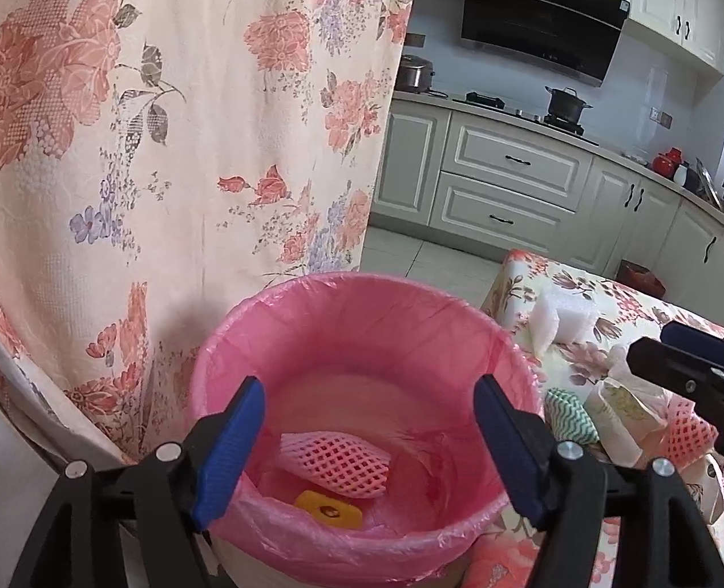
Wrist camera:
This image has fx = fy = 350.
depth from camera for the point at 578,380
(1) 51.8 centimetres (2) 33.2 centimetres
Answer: 2
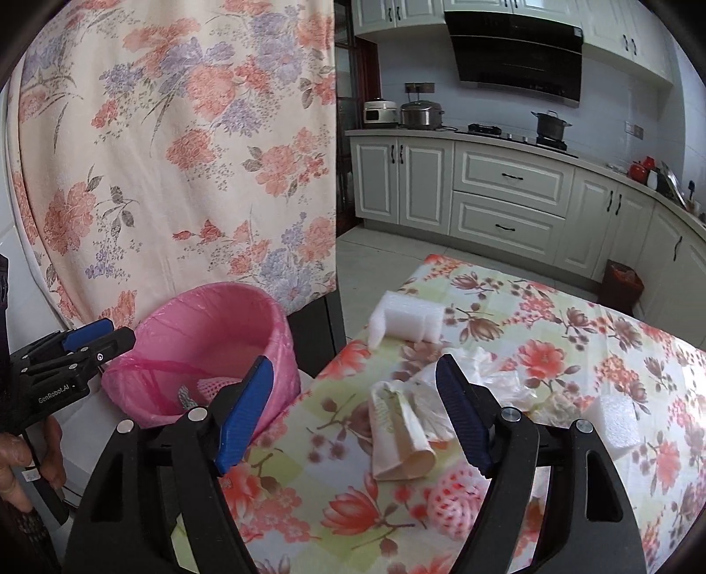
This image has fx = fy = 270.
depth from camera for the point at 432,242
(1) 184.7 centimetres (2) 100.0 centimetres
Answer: 1
